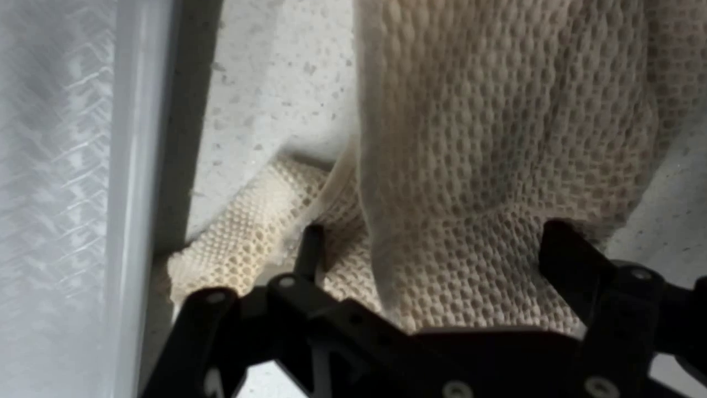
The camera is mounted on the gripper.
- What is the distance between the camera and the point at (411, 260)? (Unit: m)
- 0.138 meters.
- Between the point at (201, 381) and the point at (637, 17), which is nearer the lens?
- The point at (201, 381).
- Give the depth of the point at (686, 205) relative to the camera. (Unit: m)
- 0.172 meters.
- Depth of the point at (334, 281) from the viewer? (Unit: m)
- 0.151 meters.
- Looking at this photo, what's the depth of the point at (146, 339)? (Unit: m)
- 0.189 meters.
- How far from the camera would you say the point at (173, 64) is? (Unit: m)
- 0.119 meters.
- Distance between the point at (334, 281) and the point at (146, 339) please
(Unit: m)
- 0.104 meters.
